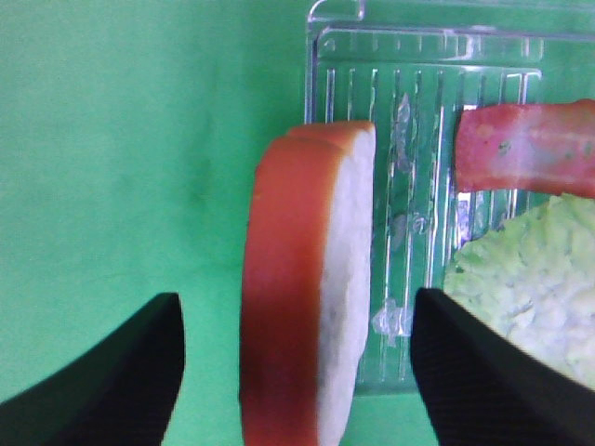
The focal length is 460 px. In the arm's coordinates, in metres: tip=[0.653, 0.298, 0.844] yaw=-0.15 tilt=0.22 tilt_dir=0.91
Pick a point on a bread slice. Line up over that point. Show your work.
Bread slice: pixel (306, 278)
Where the gripper would land: (295, 323)
Offset right in the picture ≈ 0.000 m
Offset up in the picture ≈ 0.018 m
Picture right, in the arm's axes = (cos(yaw), sin(yaw)) = (cos(-0.15), sin(-0.15)) = (0.989, -0.149)
Picture up, in the arm's axes = (-sin(yaw), cos(yaw)) = (0.149, 0.989)
Move = offset right × picture right + offset up × picture up = 0.000 × (0.989, -0.149) + 0.018 × (0.149, 0.989) = (0.003, 0.018) m
Target = tip + move = (0.653, 0.298) + (0.003, 0.018) = (0.656, 0.316) m
Length of the move = √(0.003² + 0.018²) = 0.018 m
Lined up before moving (within 0.02 m)? 0.018 < 0.02, so yes
